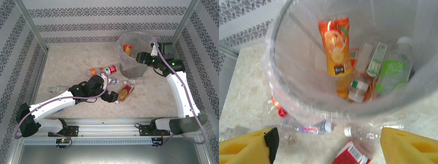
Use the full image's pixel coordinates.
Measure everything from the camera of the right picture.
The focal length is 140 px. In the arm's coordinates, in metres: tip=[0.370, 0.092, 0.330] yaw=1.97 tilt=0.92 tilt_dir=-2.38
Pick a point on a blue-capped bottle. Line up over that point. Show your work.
Blue-capped bottle: pixel (315, 128)
Where the gripper would land: (378, 136)
Offset right in the image ~ -0.165 m
Offset up in the image ~ 0.023 m
Image right, in the arm's axes = (cos(yaw), sin(yaw)) = (cos(1.97), sin(1.97)) = (-0.389, 0.921)
Image up, in the arm's axes = (-sin(yaw), cos(yaw)) = (-0.921, -0.389)
Move = offset right * image right + offset up * image up = -0.165 * (-0.389, 0.921) + 0.023 * (-0.921, -0.389) = (0.043, -0.161) m
Goal = tip + move = (0.370, 0.092) + (0.043, -0.161) = (0.413, -0.069) m
Length of the move = sqrt(0.043**2 + (-0.161)**2) = 0.167 m
Lined up before moving (within 0.02 m)? 0.167 >= 0.02, so no
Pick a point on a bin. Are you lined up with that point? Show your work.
Bin: pixel (288, 78)
Where the gripper would land: (378, 136)
Offset right in the image ~ -0.080 m
Offset up in the image ~ 0.073 m
Image right, in the arm's axes = (cos(yaw), sin(yaw)) = (cos(1.97), sin(1.97)) = (-0.389, 0.921)
Image up, in the arm's axes = (-sin(yaw), cos(yaw)) = (-0.921, -0.389)
Move = offset right * image right + offset up * image up = -0.080 * (-0.389, 0.921) + 0.073 * (-0.921, -0.389) = (-0.036, -0.102) m
Goal = tip + move = (0.370, 0.092) + (-0.036, -0.102) = (0.334, -0.010) m
Length of the move = sqrt((-0.036)**2 + (-0.102)**2) = 0.108 m
Lined up (within 0.02 m)? 0.108 >= 0.02, so no
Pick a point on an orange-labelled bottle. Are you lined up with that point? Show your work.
Orange-labelled bottle: pixel (335, 51)
Where the gripper would land: (378, 136)
Offset right in the image ~ -0.047 m
Offset up in the image ~ 0.171 m
Image right, in the arm's axes = (cos(yaw), sin(yaw)) = (cos(1.97), sin(1.97)) = (-0.389, 0.921)
Image up, in the arm's axes = (-sin(yaw), cos(yaw)) = (-0.921, -0.389)
Move = offset right * image right + offset up * image up = -0.047 * (-0.389, 0.921) + 0.171 * (-0.921, -0.389) = (-0.139, -0.110) m
Goal = tip + move = (0.370, 0.092) + (-0.139, -0.110) = (0.231, -0.018) m
Length of the move = sqrt((-0.139)**2 + (-0.110)**2) = 0.177 m
Lined up (within 0.02 m)? 0.177 >= 0.02, so no
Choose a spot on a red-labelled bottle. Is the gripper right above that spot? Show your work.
Red-labelled bottle: pixel (350, 155)
Where the gripper would land: (378, 136)
Offset right in the image ~ -0.061 m
Offset up in the image ~ -0.042 m
Image right, in the arm's axes = (cos(yaw), sin(yaw)) = (cos(1.97), sin(1.97)) = (-0.389, 0.921)
Image up, in the arm's axes = (-sin(yaw), cos(yaw)) = (-0.921, -0.389)
Move = offset right * image right + offset up * image up = -0.061 * (-0.389, 0.921) + (-0.042) * (-0.921, -0.389) = (0.062, -0.040) m
Goal = tip + move = (0.370, 0.092) + (0.062, -0.040) = (0.432, 0.052) m
Length of the move = sqrt(0.062**2 + (-0.040)**2) = 0.074 m
Lined up (within 0.02 m)? 0.074 >= 0.02, so no
